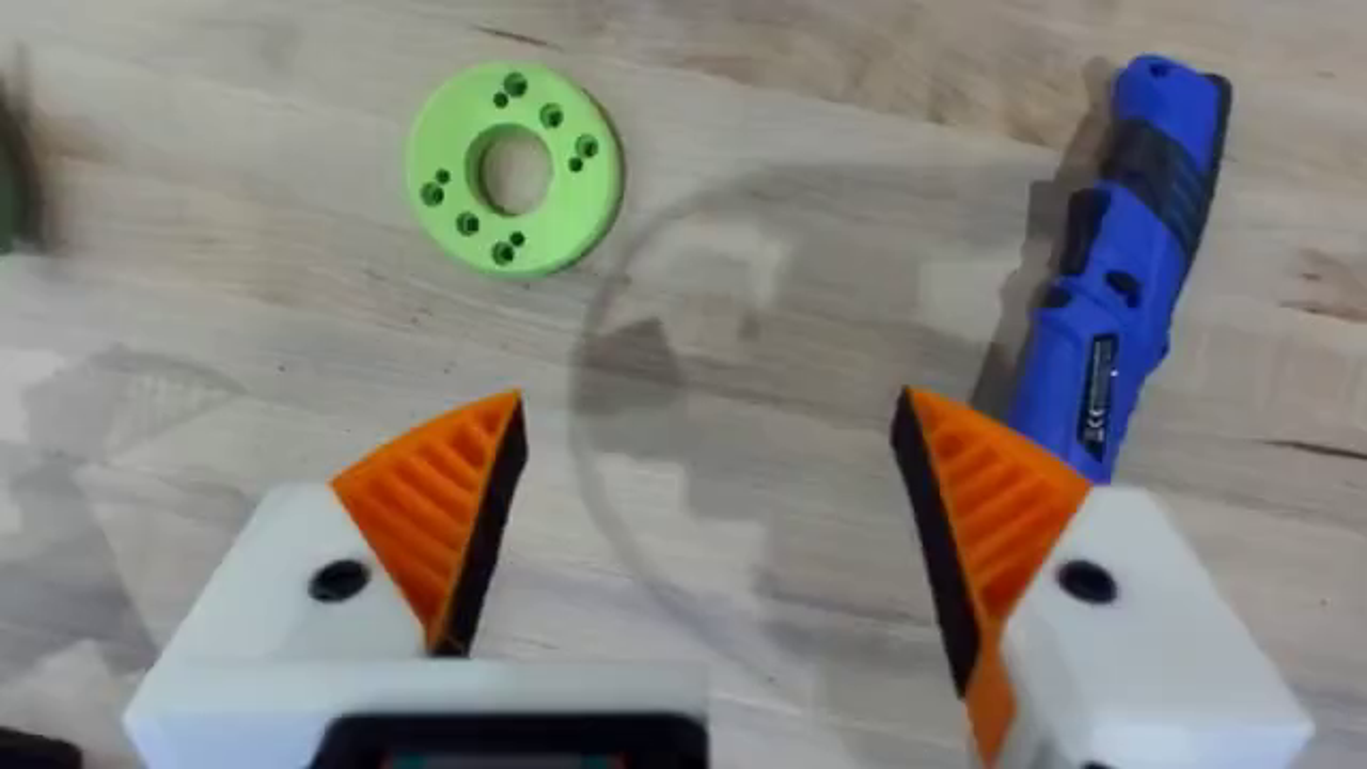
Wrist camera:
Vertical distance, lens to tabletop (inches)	13.9
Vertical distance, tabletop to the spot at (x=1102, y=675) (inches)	10.7
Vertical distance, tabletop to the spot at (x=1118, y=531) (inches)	9.8
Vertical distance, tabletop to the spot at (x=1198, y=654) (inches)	10.6
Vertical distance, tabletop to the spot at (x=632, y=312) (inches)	0.0
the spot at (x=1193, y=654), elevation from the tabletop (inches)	10.6
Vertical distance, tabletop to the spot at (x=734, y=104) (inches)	0.0
